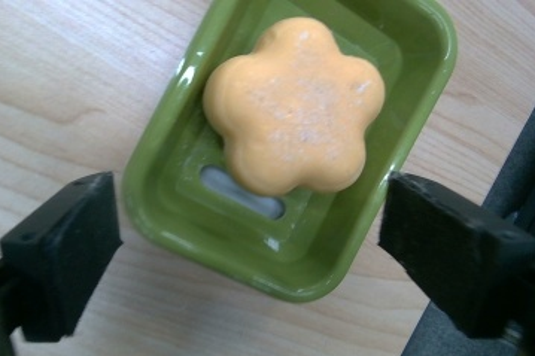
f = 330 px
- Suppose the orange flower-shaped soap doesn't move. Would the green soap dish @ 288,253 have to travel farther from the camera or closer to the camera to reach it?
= closer
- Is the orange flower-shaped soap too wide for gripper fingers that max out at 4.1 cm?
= Yes
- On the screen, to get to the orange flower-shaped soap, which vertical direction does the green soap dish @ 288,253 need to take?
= up
